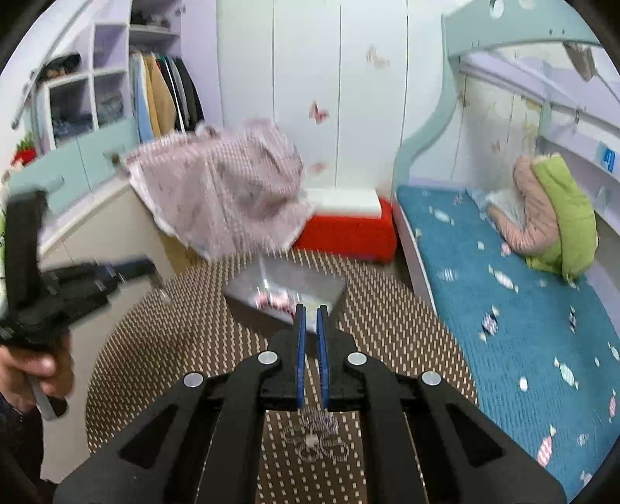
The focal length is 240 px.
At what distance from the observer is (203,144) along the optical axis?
869 mm

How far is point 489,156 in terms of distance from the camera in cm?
119.5

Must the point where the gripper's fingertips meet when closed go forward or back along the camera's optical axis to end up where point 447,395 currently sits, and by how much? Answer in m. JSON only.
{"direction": "back", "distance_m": 0.075}

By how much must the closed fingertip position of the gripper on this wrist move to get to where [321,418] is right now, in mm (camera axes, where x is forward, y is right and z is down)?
(94, 12, 150)

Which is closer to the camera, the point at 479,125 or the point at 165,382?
the point at 165,382

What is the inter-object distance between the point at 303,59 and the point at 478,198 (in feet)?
4.567

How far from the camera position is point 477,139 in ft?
3.780

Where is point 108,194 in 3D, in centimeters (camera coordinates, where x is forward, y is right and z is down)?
(72.0, -84.8, -24.7)

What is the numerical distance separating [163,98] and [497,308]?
1.741 meters

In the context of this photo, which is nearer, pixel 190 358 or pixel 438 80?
pixel 190 358

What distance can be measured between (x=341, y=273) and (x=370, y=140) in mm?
1206

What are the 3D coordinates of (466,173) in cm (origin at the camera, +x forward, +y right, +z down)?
(131.0, 106.8, -53.9)

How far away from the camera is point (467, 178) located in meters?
1.328

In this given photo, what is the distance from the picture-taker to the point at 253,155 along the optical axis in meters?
1.006

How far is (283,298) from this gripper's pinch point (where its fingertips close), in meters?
0.248

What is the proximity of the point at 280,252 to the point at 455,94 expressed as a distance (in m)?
1.443

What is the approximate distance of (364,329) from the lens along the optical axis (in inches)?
12.77

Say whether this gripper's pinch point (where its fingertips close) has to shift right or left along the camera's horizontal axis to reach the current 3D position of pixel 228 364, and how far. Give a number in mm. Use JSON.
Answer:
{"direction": "left", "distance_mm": 109}

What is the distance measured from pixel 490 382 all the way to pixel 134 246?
1428 mm

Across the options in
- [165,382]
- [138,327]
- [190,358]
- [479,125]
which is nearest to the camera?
[165,382]

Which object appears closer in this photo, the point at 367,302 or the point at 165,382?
the point at 165,382

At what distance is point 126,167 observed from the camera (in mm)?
822

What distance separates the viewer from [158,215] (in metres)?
0.906

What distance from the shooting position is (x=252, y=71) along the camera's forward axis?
112.3 centimetres

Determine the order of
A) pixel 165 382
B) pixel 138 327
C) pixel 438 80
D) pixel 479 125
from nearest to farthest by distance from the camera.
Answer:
pixel 165 382 < pixel 138 327 < pixel 438 80 < pixel 479 125

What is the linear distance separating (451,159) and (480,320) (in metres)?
1.125

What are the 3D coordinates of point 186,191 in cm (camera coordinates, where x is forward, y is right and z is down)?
(82.4, -47.8, -23.9)
